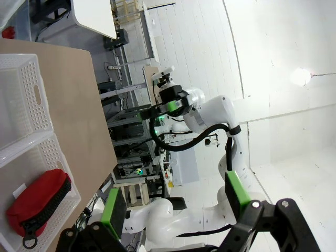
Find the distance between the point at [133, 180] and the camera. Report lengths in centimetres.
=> That's 273.2 centimetres.
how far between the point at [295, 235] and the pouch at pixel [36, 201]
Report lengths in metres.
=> Close to 0.450 metres.
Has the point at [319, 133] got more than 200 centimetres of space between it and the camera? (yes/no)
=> yes
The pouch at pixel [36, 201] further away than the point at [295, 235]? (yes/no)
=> yes
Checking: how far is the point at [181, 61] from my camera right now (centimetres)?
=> Maybe 398.2 centimetres.
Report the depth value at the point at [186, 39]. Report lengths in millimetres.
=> The point at [186, 39] sits about 3813 millimetres away.
